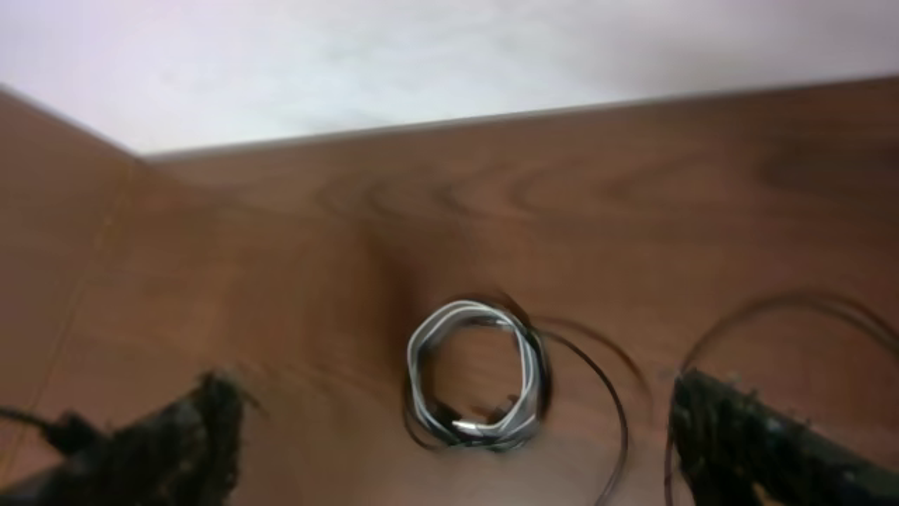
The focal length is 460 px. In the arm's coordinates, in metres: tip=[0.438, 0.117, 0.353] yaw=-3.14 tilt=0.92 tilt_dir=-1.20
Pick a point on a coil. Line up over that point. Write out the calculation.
Coil: at (478, 371)
Going straight down, the gripper lands at: (623, 440)
Gap right in the picture ≈ -0.132 m
Gap up in the picture ≈ 0.065 m
Picture right, in the arm's axes = (cos(yaw), sin(yaw)) = (cos(-3.14), sin(-3.14)) = (-1.000, -0.002)
Picture up, in the arm's axes = (-sin(yaw), cos(yaw)) = (0.002, -1.000)
Move = gap right × picture right + gap up × picture up = -0.132 × (-1.000, -0.002) + 0.065 × (0.002, -1.000) = (0.132, -0.065) m
New position = tip + move = (0.438, 0.117) + (0.132, -0.065) = (0.570, 0.052) m
Distance to move = √(0.132² + (-0.065)²) = 0.147 m
Lined up to begin with (within 0.02 m)? 0.147 ≥ 0.02, so no
